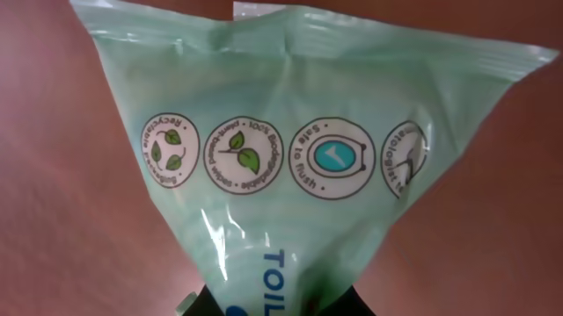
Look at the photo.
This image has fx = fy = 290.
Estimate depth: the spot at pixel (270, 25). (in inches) approx. 5.2 inches
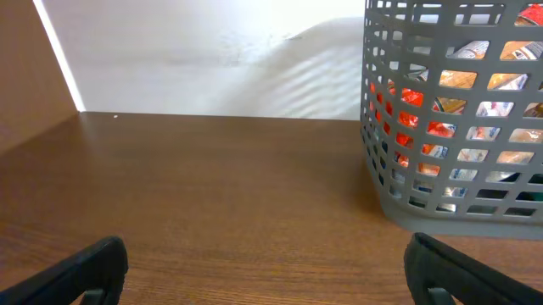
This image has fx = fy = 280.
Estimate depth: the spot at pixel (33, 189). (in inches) approx. 16.1 inches
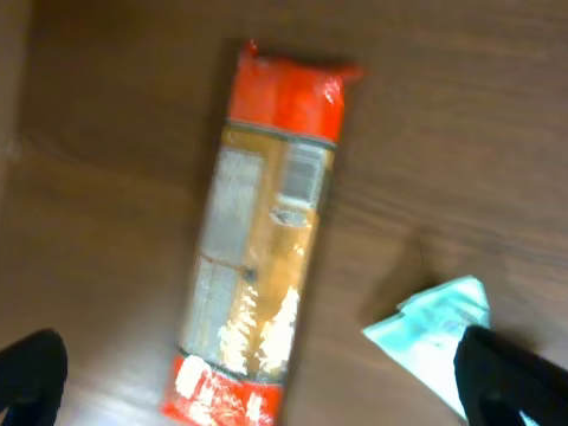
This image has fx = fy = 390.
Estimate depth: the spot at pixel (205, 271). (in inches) approx. 11.3 inches
